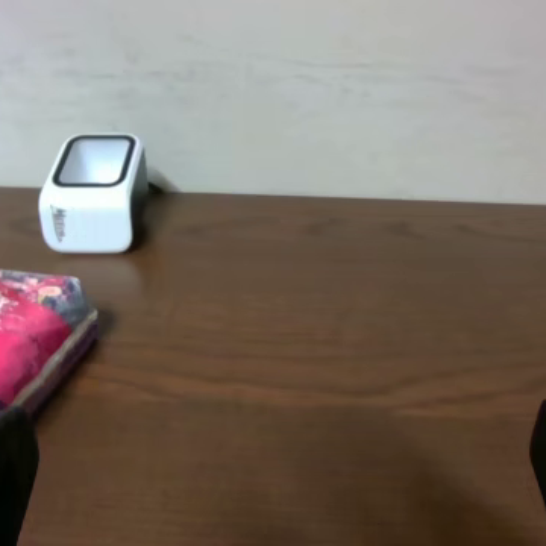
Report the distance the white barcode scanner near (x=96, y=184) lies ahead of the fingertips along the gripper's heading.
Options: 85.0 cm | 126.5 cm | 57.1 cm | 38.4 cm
38.4 cm

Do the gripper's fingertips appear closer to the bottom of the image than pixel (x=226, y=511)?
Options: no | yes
no

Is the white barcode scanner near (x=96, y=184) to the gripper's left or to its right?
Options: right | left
left

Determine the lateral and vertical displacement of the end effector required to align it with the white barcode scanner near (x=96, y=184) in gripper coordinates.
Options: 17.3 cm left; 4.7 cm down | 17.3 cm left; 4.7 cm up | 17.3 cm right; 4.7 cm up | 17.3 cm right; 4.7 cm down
17.3 cm left; 4.7 cm down

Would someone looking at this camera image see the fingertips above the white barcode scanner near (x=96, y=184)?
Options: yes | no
no

